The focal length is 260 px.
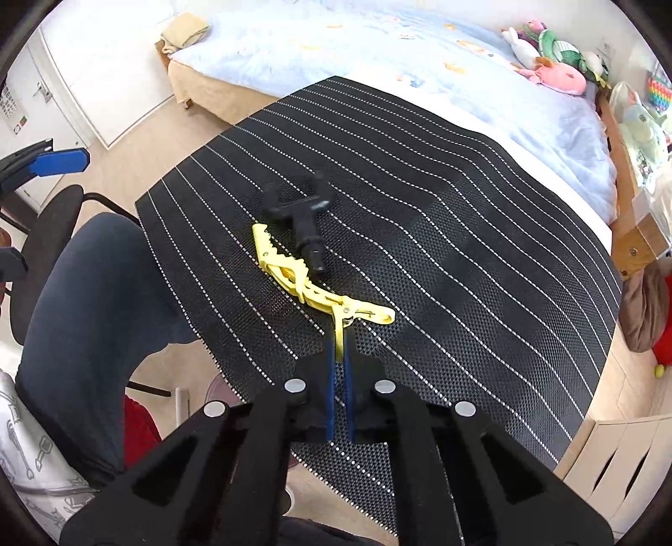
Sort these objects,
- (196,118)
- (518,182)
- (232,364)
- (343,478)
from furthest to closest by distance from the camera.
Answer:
(196,118)
(518,182)
(232,364)
(343,478)

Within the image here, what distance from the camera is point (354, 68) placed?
408 millimetres

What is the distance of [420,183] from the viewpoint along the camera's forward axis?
0.182 meters

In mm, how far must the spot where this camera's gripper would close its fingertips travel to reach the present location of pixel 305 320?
26

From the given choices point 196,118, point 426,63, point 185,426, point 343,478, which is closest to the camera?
point 185,426

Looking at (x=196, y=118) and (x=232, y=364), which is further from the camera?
(x=196, y=118)

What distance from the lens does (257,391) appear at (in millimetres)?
130

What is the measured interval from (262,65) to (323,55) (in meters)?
0.161

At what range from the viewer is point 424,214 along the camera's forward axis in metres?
0.166

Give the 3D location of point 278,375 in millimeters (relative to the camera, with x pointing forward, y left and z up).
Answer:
(133, 32, -57)

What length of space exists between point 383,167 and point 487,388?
6.87 inches

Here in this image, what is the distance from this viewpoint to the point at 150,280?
236mm

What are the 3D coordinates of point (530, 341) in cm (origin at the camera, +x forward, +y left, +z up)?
(12.9, -12.6, -4.5)

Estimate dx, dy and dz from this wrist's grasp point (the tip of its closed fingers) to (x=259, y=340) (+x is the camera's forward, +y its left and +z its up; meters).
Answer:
(0.013, 0.045, -0.003)

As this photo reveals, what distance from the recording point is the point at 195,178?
0.678 feet

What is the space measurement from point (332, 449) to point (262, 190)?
0.605 feet

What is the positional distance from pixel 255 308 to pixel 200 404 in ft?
2.002

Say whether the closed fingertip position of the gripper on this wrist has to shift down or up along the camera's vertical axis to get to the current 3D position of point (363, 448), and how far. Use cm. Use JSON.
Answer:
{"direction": "down", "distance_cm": 5.8}

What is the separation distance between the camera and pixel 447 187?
0.583 ft

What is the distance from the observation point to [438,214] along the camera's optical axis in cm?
16.9

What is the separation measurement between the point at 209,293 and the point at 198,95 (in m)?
1.156

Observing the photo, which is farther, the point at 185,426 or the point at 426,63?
the point at 426,63

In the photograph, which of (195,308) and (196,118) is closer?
(195,308)

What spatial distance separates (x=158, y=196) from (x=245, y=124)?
12.1 centimetres

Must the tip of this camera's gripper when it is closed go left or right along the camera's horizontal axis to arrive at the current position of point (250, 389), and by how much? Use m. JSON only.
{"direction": "left", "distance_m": 0.049}

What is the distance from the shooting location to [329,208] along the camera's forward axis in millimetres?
178

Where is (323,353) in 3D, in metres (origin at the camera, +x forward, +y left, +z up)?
(0.101, 0.005, -0.033)
